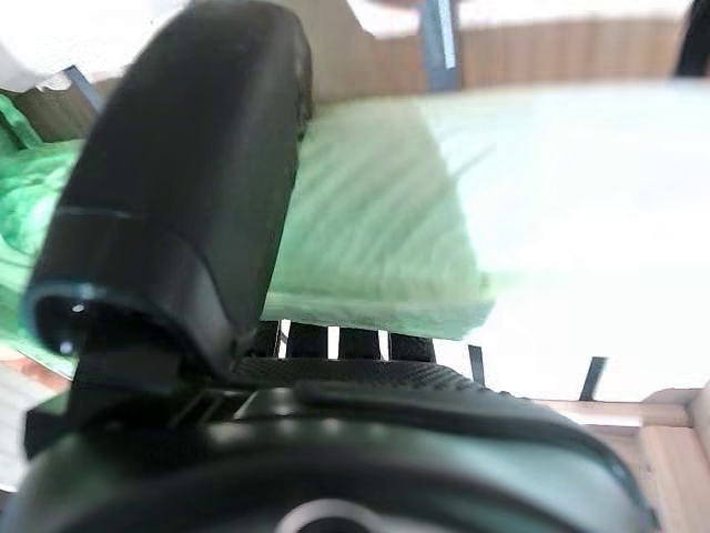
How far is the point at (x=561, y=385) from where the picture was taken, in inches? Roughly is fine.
Its depth is about 10 in.
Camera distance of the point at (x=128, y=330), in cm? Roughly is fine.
Estimated at 5 cm.
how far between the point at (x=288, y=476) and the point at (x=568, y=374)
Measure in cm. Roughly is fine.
Roughly 27 cm in a straight line.
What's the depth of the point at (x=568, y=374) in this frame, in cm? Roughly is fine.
The depth is 24 cm.
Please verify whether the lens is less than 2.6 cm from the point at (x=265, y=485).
nope
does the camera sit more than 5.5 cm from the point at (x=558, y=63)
yep
